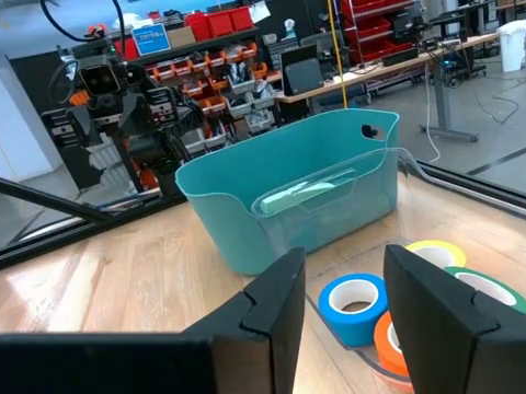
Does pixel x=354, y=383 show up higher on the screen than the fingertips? No.
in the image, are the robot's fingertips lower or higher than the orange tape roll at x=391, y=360 Higher.
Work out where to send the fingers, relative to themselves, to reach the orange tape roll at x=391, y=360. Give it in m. 0.046 metres to the right, 0.134 metres down, 0.093 metres forward.
